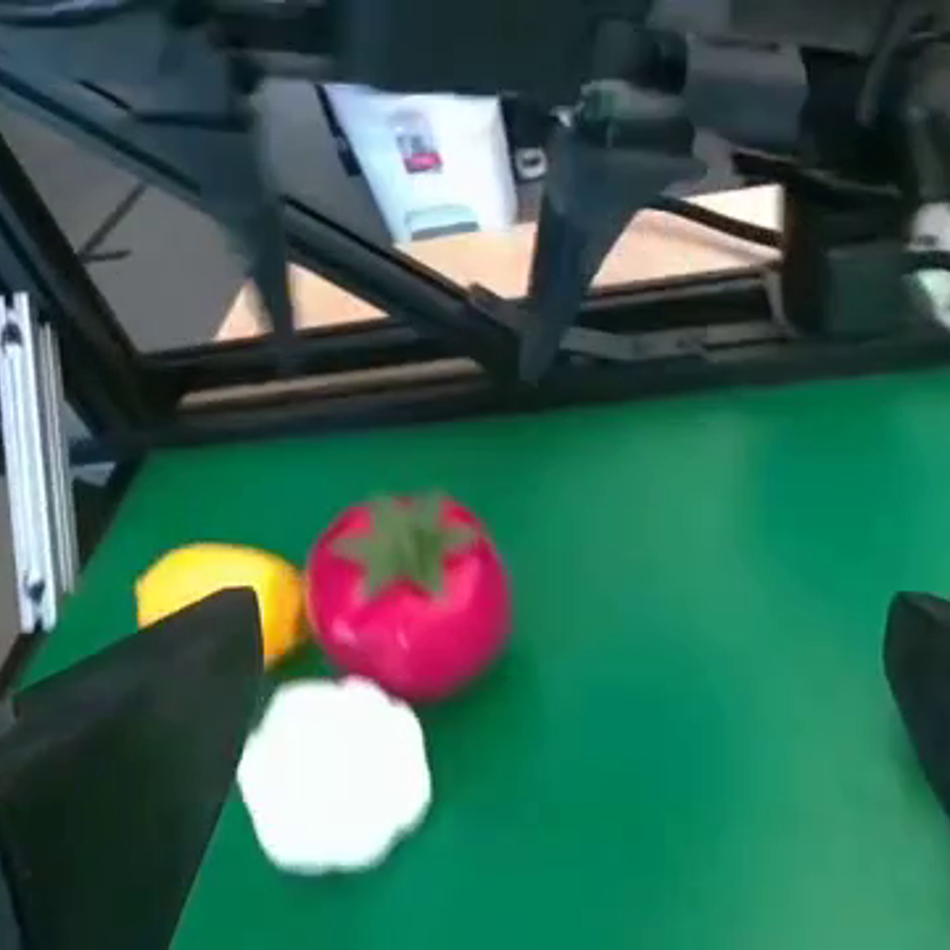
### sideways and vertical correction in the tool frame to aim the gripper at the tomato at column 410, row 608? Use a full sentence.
The alignment correction needed for the tomato at column 410, row 608 in gripper coordinates is 1.5in left and 2.9in down.

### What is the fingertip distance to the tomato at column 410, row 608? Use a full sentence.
The gap from the gripper tips to the tomato at column 410, row 608 is around 6.4in.

